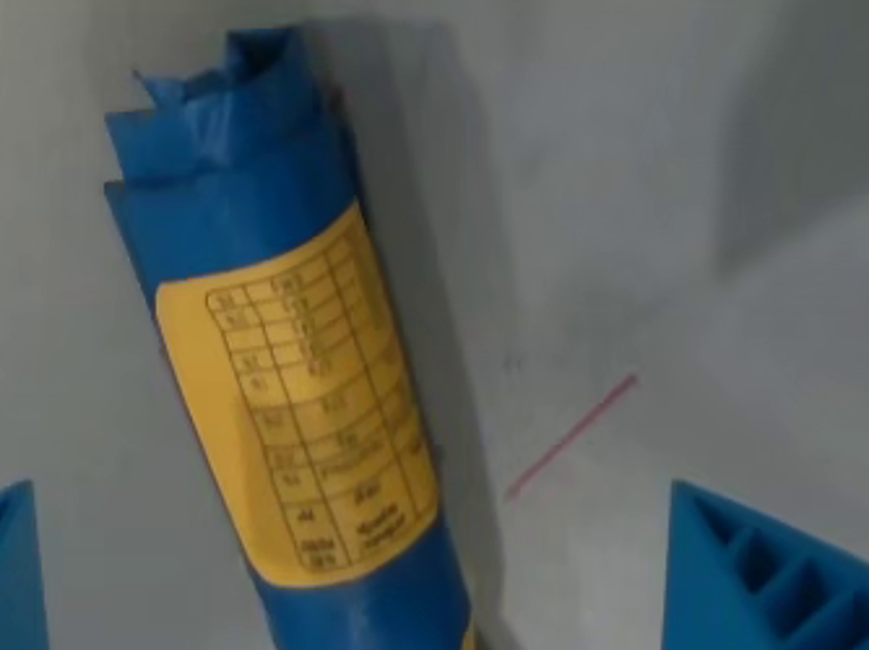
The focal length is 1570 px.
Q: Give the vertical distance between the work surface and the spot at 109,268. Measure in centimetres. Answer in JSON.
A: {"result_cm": 0.0}
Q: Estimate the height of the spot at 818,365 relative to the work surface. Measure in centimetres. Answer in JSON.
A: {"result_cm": 0.0}
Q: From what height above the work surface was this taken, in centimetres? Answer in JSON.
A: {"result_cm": 24.2}
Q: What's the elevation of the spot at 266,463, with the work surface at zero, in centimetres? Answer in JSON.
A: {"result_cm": 3.0}
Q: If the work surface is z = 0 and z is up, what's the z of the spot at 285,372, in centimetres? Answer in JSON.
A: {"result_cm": 3.3}
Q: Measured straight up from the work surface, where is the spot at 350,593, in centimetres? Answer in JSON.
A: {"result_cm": 3.3}
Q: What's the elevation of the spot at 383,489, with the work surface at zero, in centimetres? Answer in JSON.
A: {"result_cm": 3.1}
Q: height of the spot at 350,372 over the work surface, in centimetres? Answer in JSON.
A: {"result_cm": 3.2}
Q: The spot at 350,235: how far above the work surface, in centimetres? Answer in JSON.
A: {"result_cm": 2.6}
